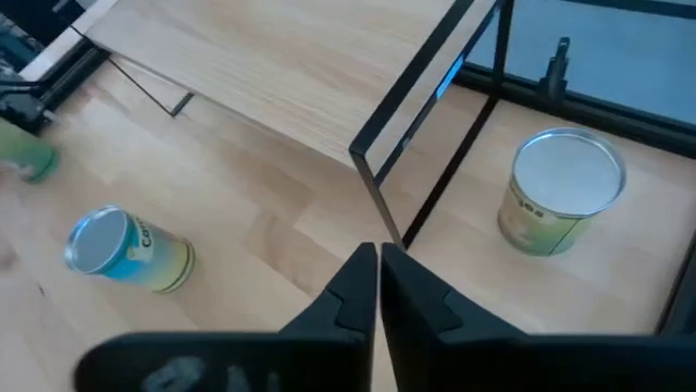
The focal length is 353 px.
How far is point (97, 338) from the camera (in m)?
0.391
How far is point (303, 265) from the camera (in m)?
0.365
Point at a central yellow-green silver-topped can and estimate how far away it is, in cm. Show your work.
Location: (129, 253)
Edge pixels: (123, 280), (138, 218)
Size in pixels = √((138 − 123)² + (280 − 218)²) = 64 px
Physical size ≈ 6.1 cm
Depth = focal length × physical size ÷ size in pixels = 353 × 6.1 ÷ 64 = 33.6 cm
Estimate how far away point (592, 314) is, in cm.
28.1
